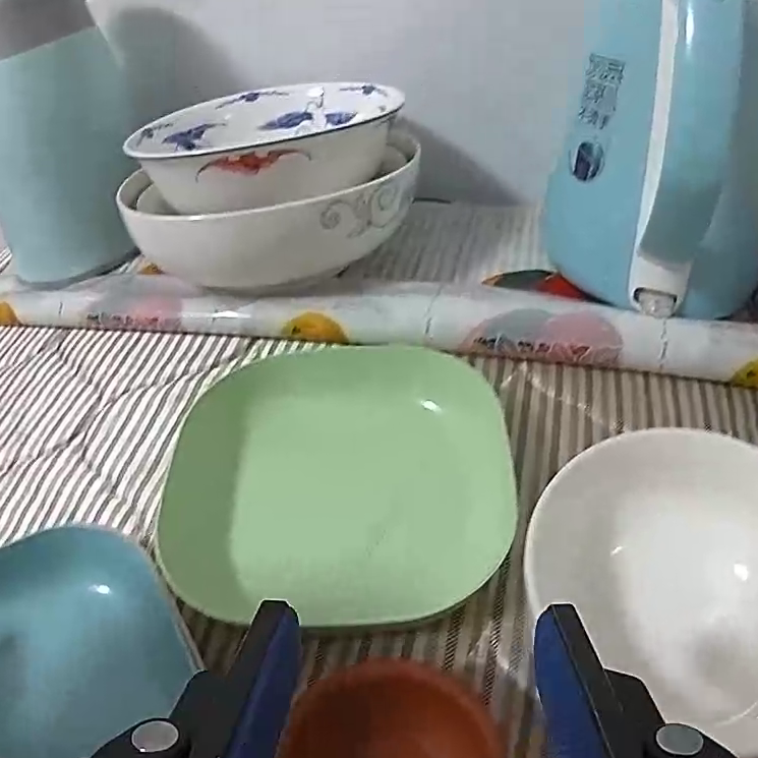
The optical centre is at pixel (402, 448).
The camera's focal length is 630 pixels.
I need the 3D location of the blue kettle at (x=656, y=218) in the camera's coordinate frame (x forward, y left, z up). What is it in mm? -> (259, -110, 111)
